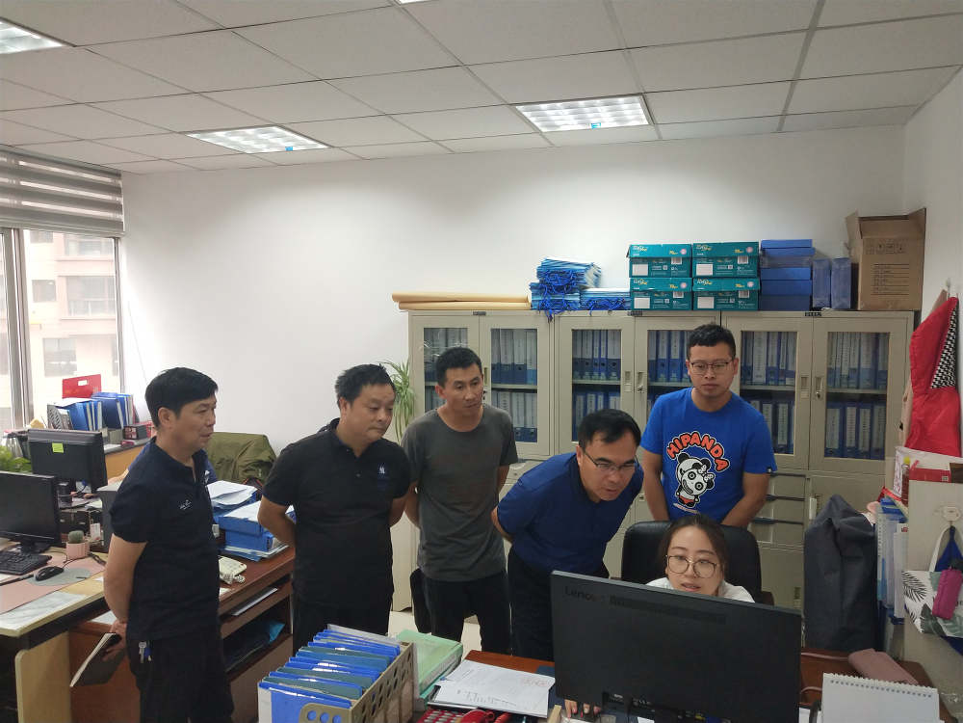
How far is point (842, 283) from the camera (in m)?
4.021
